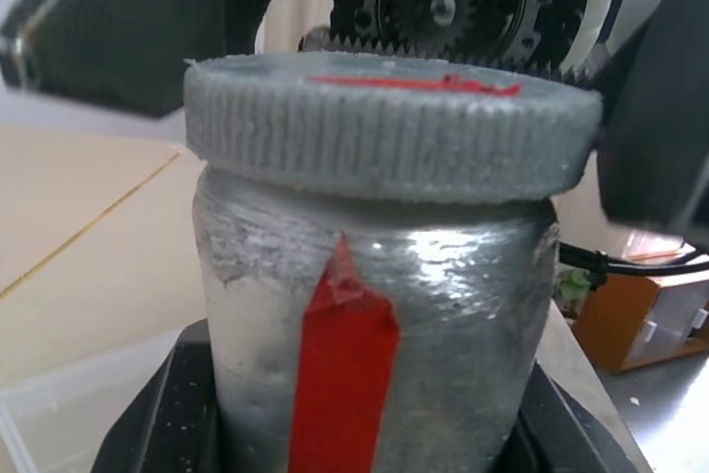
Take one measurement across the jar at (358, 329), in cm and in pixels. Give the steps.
True size ≈ 4.0 cm
Edges: (209, 329), (541, 329)
Size in the image = 541 − 209 = 332 px
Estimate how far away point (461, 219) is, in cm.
5.4
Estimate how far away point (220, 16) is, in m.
0.08
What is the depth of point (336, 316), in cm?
5.4
